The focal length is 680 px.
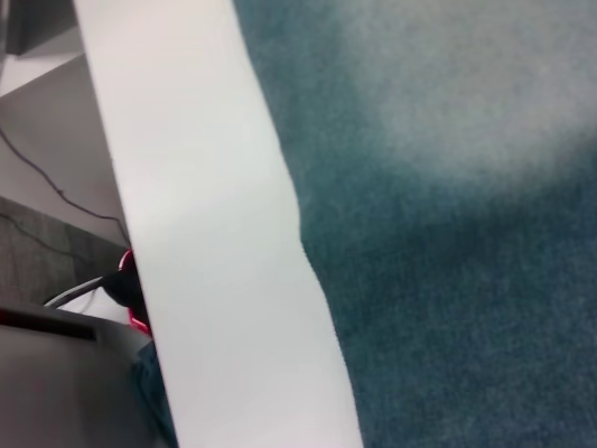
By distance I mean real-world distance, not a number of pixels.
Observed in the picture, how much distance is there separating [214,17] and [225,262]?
0.112 metres

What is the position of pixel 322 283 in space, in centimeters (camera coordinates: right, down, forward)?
(0.9, 2.2, 24.8)

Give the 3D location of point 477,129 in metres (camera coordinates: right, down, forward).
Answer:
(0.064, -0.034, 0.244)

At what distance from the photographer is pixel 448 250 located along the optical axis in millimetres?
235

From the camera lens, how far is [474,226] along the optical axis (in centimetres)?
23.4

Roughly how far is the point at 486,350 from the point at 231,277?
9.9cm

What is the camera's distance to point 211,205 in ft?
0.905

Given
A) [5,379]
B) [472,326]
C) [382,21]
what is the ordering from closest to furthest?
[472,326] < [382,21] < [5,379]

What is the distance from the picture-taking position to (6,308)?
61.1cm

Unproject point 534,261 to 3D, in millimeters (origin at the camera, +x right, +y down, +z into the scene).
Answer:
(77, 12, 225)

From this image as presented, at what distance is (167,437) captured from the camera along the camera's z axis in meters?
0.700

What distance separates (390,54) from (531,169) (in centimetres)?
7.2

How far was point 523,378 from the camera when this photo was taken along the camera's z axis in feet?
0.712

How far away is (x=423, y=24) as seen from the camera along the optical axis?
26.4cm

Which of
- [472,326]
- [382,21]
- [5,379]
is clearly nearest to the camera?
[472,326]

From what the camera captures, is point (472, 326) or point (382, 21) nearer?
point (472, 326)

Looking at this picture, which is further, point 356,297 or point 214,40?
point 214,40

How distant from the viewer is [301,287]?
252 mm

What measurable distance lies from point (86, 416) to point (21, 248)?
1.030 metres

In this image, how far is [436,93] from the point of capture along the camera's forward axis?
254 millimetres

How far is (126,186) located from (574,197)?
17.9 cm

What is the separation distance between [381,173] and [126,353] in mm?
566

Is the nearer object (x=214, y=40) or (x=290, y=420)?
(x=290, y=420)
